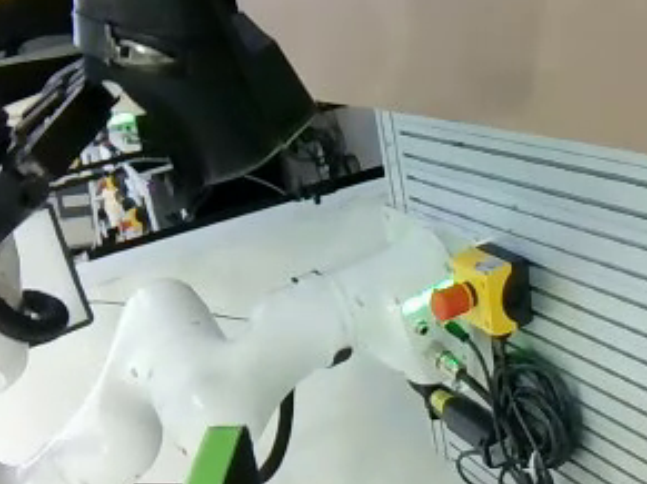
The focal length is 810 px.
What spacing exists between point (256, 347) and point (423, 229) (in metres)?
0.272

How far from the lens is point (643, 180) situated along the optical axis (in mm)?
646

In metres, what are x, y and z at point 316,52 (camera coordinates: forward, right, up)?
(0.854, -0.010, 0.204)

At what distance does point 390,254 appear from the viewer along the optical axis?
0.995 m

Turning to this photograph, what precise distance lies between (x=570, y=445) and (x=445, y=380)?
0.204 metres

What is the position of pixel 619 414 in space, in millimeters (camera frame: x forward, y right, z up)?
(779, 300, -182)

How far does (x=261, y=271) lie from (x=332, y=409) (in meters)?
0.299

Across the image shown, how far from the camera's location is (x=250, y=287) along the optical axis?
4.199 ft

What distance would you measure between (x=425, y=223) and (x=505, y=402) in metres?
0.258

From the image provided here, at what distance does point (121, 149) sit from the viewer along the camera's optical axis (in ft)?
10.462

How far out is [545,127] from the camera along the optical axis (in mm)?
536

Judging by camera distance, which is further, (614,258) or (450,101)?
(614,258)

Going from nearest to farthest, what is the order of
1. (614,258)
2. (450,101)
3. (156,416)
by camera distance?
(450,101)
(614,258)
(156,416)

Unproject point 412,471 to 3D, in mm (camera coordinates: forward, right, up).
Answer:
(1381, 149, -408)

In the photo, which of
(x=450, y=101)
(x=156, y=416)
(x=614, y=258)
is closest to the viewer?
(x=450, y=101)

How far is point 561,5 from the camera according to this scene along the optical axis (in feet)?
1.579

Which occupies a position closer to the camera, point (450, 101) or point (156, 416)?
point (450, 101)

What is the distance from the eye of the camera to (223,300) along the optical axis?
1268 millimetres

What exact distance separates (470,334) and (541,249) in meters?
0.164

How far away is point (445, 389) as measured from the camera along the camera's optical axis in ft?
3.626

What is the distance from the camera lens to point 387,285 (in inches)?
37.78

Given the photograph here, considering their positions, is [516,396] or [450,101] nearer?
[450,101]

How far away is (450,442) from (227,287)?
0.419m
